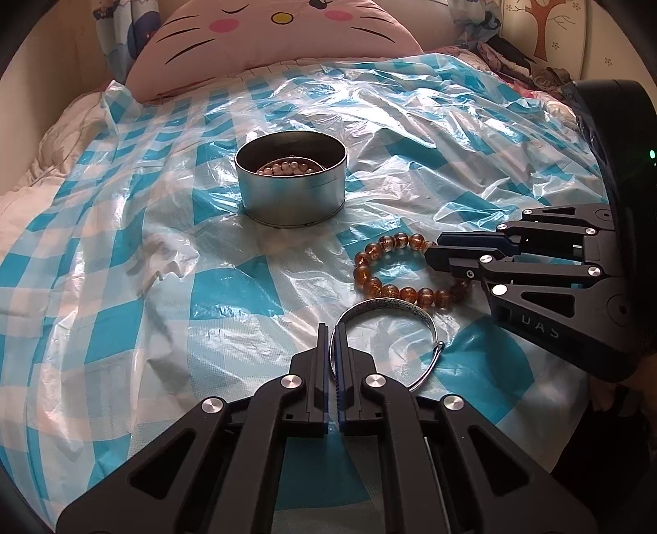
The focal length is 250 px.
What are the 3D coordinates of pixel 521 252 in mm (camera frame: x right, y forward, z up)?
(124, 126, 10)

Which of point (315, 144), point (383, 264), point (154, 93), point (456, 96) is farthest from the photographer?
point (154, 93)

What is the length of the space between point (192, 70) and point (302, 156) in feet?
2.445

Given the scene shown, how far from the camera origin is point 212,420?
60 millimetres

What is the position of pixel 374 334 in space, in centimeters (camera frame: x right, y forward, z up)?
(2.6, 13.4, -3.7)

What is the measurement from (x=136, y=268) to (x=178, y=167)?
14.7 centimetres

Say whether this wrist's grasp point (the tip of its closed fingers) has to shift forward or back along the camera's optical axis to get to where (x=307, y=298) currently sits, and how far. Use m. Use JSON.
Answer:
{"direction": "forward", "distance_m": 0.025}

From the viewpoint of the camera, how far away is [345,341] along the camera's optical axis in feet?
0.362

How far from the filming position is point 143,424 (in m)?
0.083

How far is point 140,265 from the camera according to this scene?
17.9 centimetres

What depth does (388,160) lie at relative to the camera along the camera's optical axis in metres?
0.261

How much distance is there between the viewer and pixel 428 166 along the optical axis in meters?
0.255

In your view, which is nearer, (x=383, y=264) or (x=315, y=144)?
(x=383, y=264)

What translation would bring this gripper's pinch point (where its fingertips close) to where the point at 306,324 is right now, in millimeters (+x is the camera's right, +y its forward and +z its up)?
(-11, 10, 3)

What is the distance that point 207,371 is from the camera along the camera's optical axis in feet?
0.324

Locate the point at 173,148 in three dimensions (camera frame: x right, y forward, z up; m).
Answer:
(-0.243, 0.315, 0.189)

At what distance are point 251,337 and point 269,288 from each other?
0.044 metres

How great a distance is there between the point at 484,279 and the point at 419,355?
0.052m

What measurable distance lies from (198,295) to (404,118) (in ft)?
1.090

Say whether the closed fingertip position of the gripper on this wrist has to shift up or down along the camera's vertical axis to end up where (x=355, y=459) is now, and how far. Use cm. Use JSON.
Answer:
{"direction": "down", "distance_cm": 3.9}

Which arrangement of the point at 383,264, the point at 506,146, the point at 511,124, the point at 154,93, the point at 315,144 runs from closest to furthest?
the point at 383,264, the point at 315,144, the point at 506,146, the point at 511,124, the point at 154,93

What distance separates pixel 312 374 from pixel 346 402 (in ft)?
0.064

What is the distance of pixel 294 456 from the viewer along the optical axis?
0.257ft

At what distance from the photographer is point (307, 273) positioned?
17.0cm

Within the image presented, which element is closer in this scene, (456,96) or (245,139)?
(245,139)

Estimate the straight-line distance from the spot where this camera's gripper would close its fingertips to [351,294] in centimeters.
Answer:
3.5
